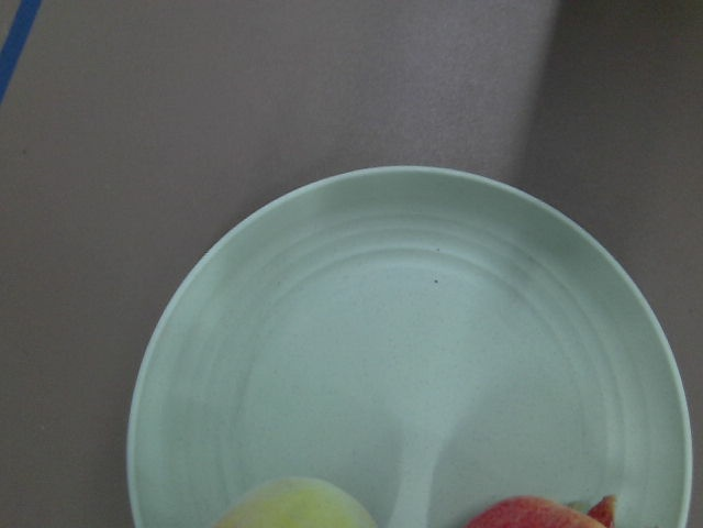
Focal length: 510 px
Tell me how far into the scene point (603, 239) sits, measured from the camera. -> It's 0.231 meters away.
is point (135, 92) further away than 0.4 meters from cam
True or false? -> False.
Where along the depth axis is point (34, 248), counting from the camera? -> Looks like 0.230 meters.
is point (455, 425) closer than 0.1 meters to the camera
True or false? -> False.
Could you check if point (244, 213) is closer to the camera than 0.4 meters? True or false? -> True.
